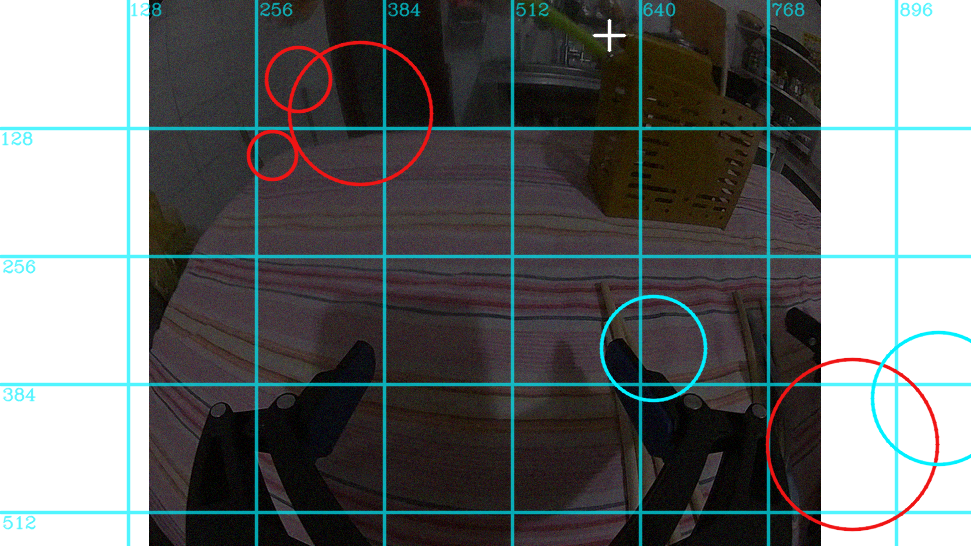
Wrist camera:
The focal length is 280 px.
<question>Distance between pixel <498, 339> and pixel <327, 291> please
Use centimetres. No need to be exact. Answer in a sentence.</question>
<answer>The distance is about 12 centimeters.</answer>
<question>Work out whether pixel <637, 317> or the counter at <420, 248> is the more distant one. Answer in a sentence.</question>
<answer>The farther one is the counter at <420, 248>.</answer>
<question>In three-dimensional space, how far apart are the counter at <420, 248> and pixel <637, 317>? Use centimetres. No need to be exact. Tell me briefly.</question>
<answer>roughly 15 centimeters</answer>
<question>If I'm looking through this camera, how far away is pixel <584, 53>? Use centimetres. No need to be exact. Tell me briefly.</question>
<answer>Approximately 98 centimeters.</answer>
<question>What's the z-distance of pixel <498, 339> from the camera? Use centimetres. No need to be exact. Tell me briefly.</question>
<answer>Somewhere near 15 centimeters.</answer>
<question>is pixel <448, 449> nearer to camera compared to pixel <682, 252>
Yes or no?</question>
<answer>yes</answer>
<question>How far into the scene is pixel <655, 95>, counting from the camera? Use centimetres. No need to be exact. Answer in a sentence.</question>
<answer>The camera is 14 centimeters from pixel <655, 95>.</answer>
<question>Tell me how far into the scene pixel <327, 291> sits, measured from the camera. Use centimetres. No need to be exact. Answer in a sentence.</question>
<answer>Its depth is about 17 centimeters.</answer>
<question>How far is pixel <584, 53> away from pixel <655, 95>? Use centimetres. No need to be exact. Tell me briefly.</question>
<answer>About 130 centimeters apart.</answer>
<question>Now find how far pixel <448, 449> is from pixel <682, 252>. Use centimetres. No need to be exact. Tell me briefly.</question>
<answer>22 centimeters</answer>
